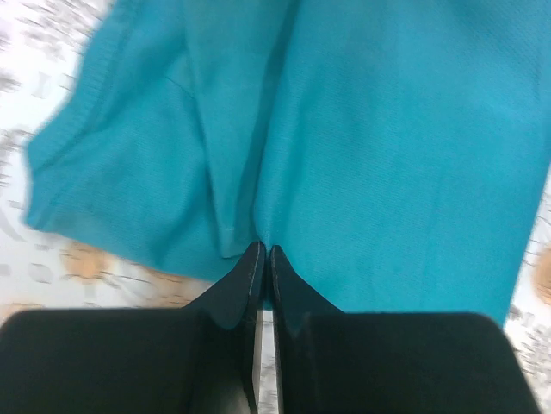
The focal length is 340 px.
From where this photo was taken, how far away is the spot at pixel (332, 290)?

16 centimetres

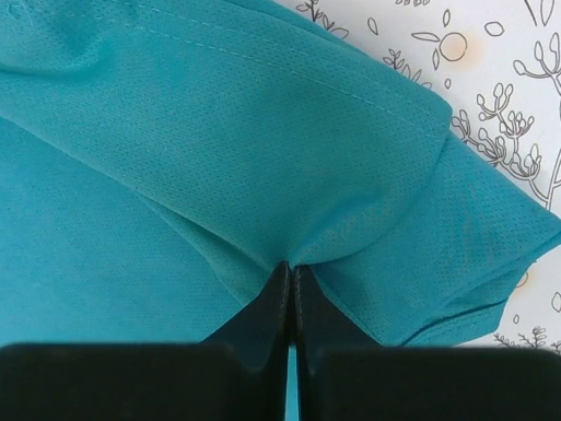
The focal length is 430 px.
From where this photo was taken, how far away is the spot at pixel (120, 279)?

18 centimetres

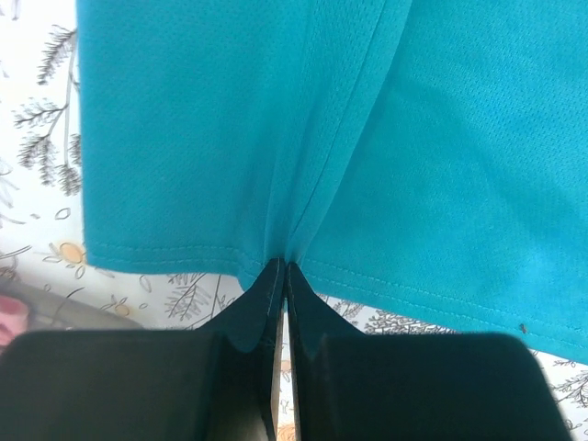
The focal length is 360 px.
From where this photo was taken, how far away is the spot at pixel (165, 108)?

13 centimetres

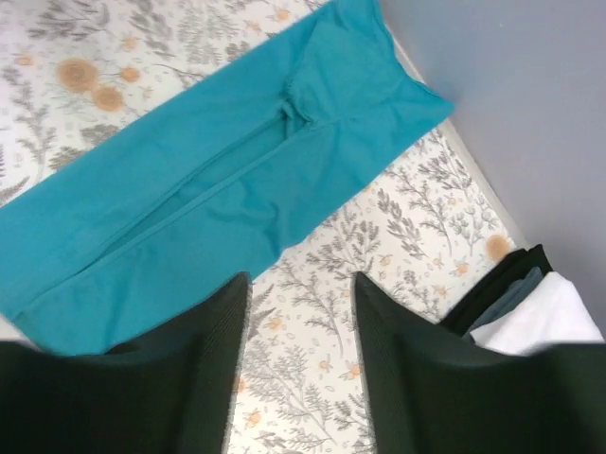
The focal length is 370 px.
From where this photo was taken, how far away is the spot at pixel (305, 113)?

45 centimetres

